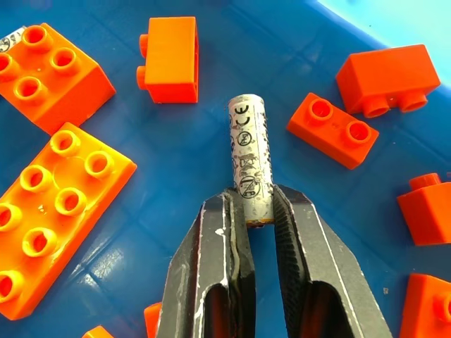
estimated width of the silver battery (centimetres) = 1.3
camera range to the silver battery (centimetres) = 9.5
